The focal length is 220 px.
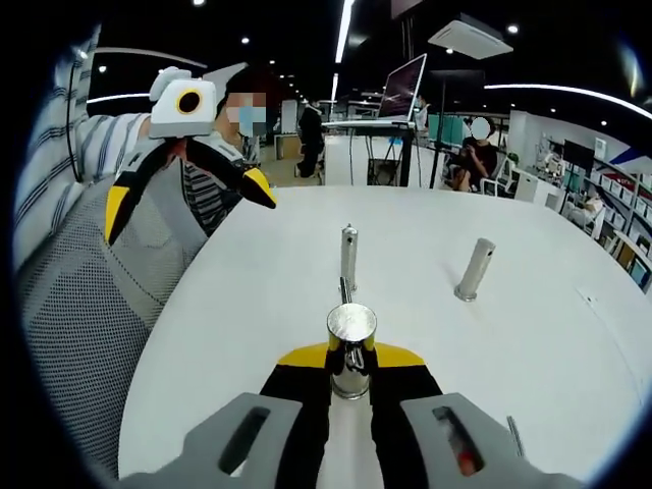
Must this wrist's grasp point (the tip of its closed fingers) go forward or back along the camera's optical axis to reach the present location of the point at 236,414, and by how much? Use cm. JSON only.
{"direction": "back", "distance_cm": 7.9}

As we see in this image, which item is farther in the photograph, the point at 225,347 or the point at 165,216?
the point at 165,216

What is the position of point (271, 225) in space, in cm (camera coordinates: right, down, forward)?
(-10.6, -3.7, 32.6)

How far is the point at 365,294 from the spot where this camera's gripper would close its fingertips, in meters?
0.081

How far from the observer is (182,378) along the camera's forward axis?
0.356ft

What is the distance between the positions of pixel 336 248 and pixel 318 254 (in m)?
0.027

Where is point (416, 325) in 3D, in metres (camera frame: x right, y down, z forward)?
(0.066, 0.065, 0.168)

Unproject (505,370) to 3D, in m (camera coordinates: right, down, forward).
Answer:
(0.137, 0.099, 0.116)

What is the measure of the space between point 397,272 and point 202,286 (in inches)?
8.54

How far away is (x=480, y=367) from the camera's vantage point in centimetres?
12.5

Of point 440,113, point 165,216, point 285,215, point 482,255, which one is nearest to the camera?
point 482,255

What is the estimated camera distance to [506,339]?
0.142 meters

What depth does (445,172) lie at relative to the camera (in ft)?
6.506

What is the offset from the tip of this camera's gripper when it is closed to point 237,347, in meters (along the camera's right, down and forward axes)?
(-0.083, 0.016, 0.018)

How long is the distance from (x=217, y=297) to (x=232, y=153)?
15.3cm

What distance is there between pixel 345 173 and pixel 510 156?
126.09 inches

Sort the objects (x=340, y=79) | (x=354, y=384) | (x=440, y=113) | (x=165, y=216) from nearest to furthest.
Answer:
(x=354, y=384), (x=165, y=216), (x=440, y=113), (x=340, y=79)

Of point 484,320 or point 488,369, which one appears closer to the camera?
point 488,369

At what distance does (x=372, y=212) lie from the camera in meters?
0.378

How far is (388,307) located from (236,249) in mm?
205

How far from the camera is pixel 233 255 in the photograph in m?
0.253

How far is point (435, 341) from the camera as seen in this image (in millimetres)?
152

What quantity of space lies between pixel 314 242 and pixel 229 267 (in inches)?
4.45

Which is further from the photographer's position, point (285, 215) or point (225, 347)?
point (285, 215)

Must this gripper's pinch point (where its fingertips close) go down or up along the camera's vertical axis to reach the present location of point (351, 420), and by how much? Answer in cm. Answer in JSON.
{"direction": "down", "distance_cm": 4.3}

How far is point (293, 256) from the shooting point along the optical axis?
256 millimetres

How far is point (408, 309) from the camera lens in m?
0.185
